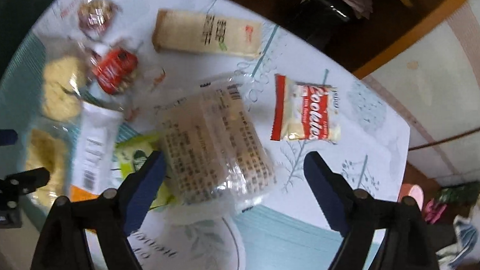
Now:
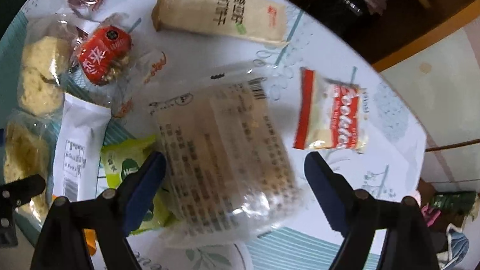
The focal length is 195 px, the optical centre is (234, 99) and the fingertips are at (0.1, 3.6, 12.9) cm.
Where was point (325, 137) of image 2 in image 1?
[298, 129]
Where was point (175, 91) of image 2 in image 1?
[173, 97]
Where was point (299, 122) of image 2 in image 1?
[275, 118]
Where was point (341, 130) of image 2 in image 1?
[312, 123]
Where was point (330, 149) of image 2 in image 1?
[303, 140]
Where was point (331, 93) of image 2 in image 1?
[300, 92]
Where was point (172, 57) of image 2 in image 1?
[169, 71]
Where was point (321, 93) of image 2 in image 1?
[291, 93]
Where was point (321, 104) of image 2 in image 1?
[291, 103]
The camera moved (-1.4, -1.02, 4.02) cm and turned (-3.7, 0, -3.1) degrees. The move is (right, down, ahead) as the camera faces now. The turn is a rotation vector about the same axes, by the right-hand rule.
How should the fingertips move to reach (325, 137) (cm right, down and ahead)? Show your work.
Same point in image 1: (298, 129)
Lens distortion: too large to triangulate
Depth by eye ≈ 15.0 cm
Right of the camera ≈ 7.7 cm
Down from the camera ≈ 3.2 cm
From the fingertips = (right, down, depth) − fingertips = (7.7, 3.2, 15.0) − (0.1, 3.6, 12.9) = (7.6, -0.4, 2.1) cm
Between the fingers? no
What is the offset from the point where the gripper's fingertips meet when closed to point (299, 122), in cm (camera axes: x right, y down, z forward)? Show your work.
Same point in image 1: (275, 118)
Lens distortion: too large to triangulate
Depth by eye ≈ 15.9 cm
Right of the camera ≈ 5.5 cm
Down from the camera ≈ 1.9 cm
From the fingertips = (right, down, depth) − fingertips = (5.5, 1.9, 15.9) − (0.1, 3.6, 12.9) = (5.4, -1.7, 3.0) cm
Between the fingers? no
